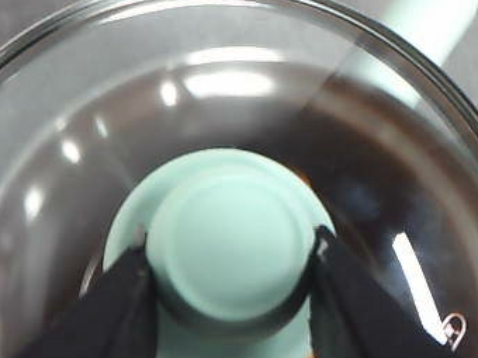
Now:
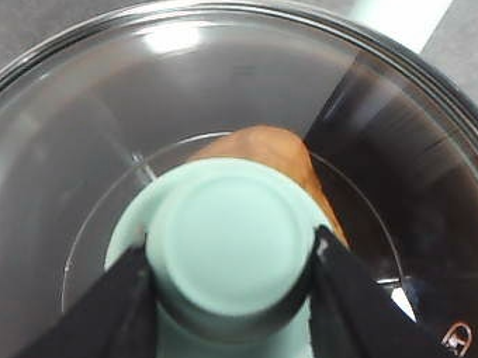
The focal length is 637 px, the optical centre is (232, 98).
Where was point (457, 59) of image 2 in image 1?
hidden
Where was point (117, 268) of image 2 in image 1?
on the gripper
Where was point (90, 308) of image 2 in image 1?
on the gripper
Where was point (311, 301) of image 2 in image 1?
on the gripper
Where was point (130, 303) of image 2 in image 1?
on the gripper
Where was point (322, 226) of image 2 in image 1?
on the gripper
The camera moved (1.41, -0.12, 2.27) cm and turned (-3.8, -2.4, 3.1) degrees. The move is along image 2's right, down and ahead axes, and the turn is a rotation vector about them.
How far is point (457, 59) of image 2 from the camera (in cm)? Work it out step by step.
In image 1: hidden, so can't triangulate
Estimated depth ≈ 33.6 cm
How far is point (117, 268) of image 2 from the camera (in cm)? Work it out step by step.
In image 1: it moves with the camera, so can't triangulate
Estimated depth ≈ 10.5 cm
